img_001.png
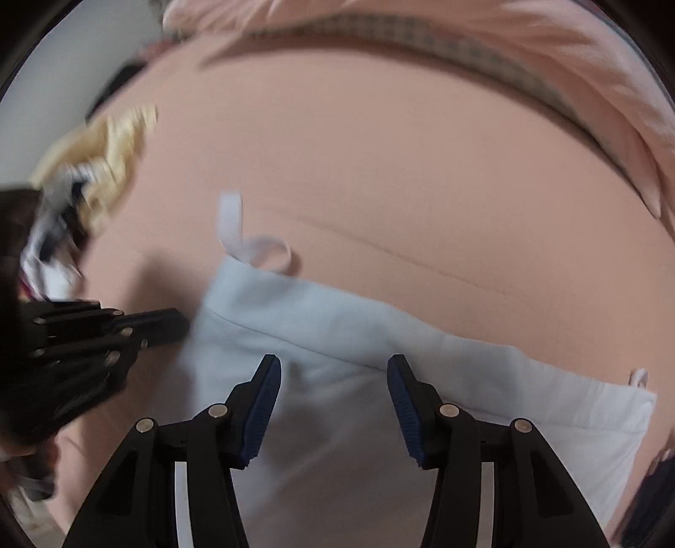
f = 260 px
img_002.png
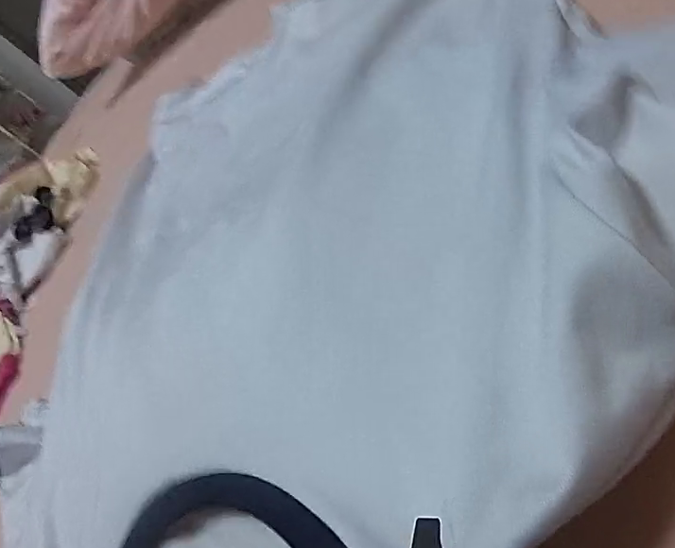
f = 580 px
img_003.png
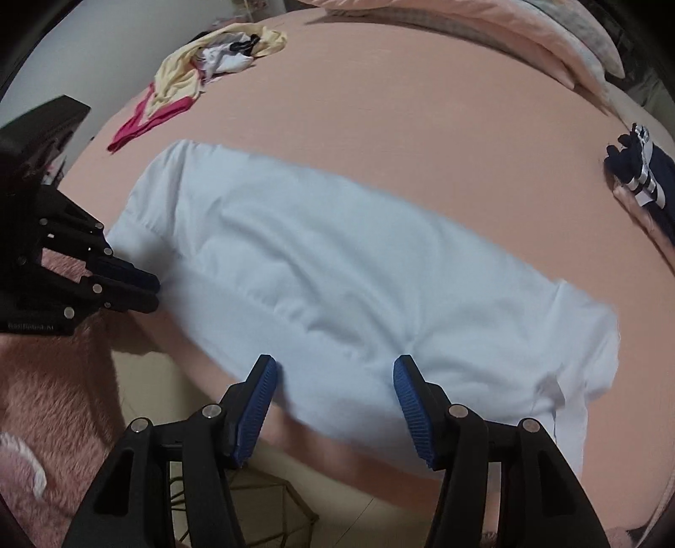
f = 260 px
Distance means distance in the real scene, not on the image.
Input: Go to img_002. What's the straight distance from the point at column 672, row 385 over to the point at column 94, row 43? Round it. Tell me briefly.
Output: About 34 in apart.
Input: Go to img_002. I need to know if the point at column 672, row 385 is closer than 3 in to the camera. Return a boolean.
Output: false
